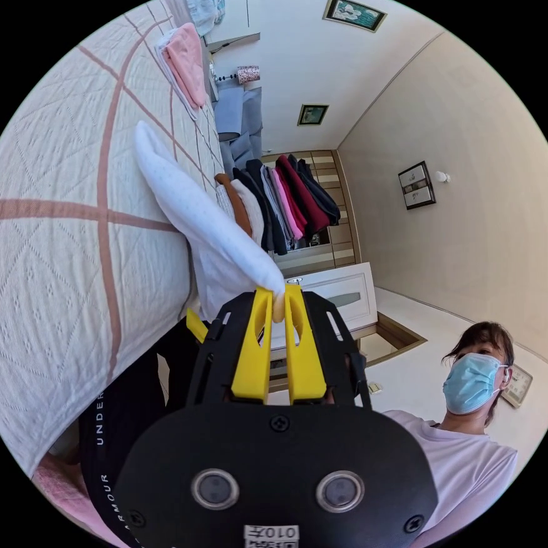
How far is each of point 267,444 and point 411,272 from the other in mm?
3414

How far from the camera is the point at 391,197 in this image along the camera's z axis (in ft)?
8.515

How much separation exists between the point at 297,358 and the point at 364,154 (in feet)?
14.176

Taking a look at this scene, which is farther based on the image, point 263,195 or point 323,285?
point 323,285

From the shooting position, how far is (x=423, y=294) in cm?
223.4

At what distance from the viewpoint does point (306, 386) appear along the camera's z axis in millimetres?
60

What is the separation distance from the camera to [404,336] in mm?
1891

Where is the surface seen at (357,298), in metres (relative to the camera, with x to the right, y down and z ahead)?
(1.349, 0.372, 2.615)

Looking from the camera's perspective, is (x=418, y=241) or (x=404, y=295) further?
(x=404, y=295)

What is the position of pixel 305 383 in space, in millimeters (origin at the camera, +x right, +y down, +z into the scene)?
(13, 44, 61)

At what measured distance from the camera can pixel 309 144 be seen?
148.33 inches

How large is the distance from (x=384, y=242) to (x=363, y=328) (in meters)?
1.793

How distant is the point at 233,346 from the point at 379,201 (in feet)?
12.855

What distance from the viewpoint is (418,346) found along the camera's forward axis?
1429 millimetres

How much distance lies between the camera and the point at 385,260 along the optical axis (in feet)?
10.648

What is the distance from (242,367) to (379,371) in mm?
1974

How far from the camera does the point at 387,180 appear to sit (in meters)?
2.552

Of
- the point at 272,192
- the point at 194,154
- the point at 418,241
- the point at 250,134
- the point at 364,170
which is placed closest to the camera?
the point at 194,154

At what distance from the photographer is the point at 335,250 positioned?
14.499ft

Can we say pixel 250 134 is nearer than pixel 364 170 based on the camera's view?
Yes

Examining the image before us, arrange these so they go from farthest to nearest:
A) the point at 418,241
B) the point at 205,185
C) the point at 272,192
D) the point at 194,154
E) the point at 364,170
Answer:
the point at 364,170 > the point at 418,241 > the point at 272,192 > the point at 205,185 > the point at 194,154

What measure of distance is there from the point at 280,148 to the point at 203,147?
4240mm

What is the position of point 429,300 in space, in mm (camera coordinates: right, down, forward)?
(2444, 352, 2078)
